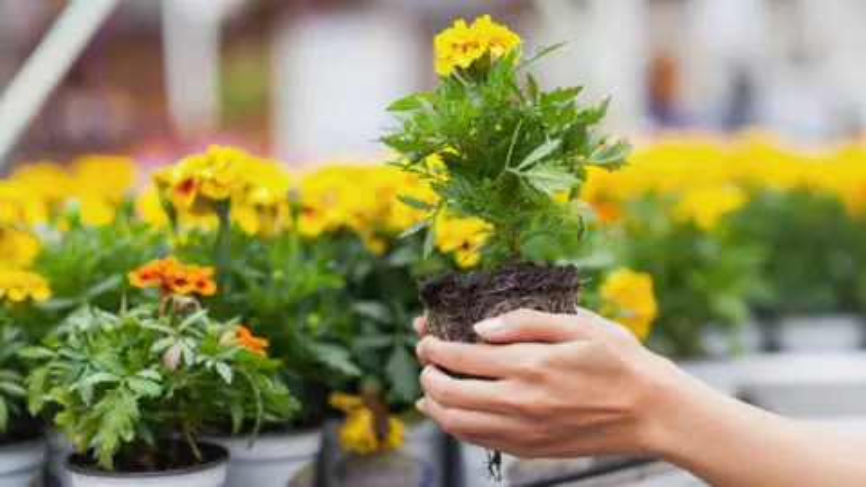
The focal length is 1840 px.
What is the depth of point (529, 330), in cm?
106.3
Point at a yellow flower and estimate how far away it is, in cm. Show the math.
Location: (204, 179)
Endpoints: (161, 188), (248, 165)
Size in the image = sqrt((248 - 161)^2 + (188 - 165)^2) = 90 px
Real size ≈ 6.3 cm
Depth = focal length * real size / size in the image = 1840 * 6.3 / 90 = 128.8 cm
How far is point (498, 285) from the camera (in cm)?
110.9
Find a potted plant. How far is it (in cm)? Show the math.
Location: (498, 175)
Endpoints: (488, 17), (495, 471)
Size in the image = sqrt((495 - 488)^2 + (471 - 17)^2) = 454 px
Real size ≈ 28.1 cm
Depth = focal length * real size / size in the image = 1840 * 28.1 / 454 = 113.9 cm
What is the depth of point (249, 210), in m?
1.349
